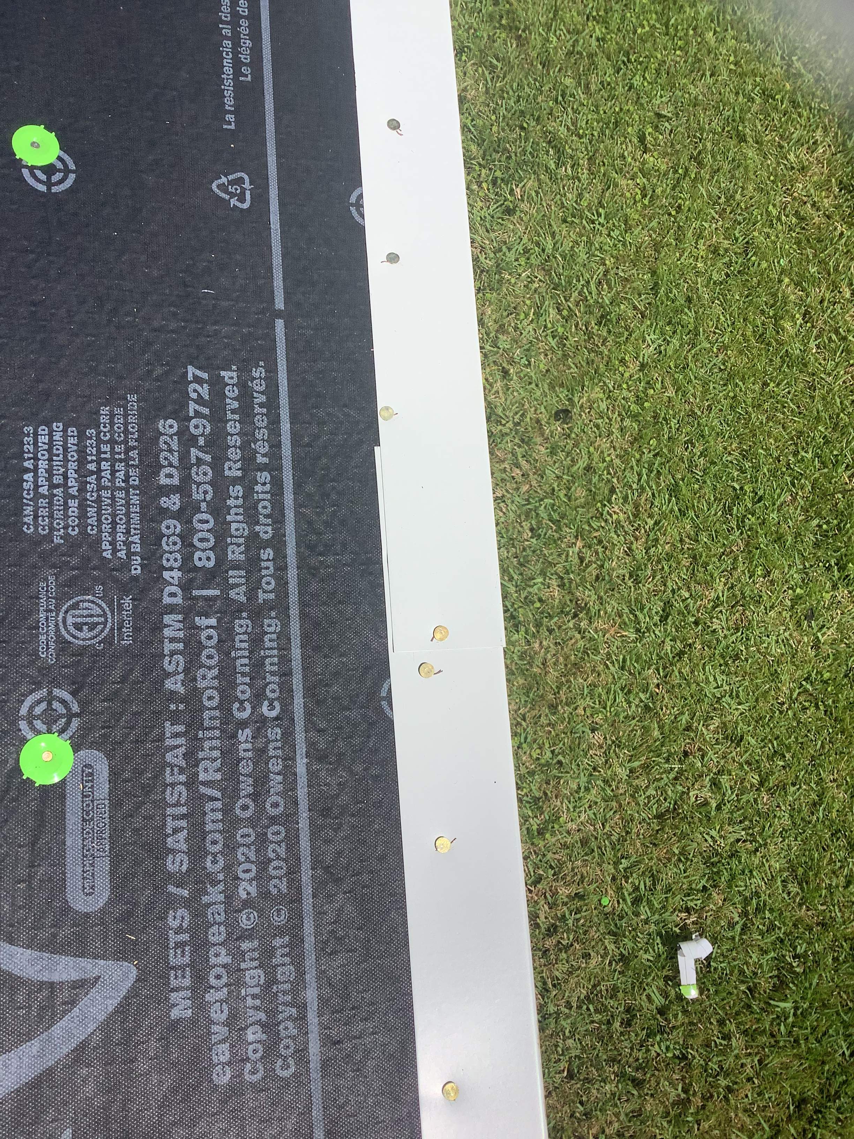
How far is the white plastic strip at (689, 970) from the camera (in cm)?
312.2
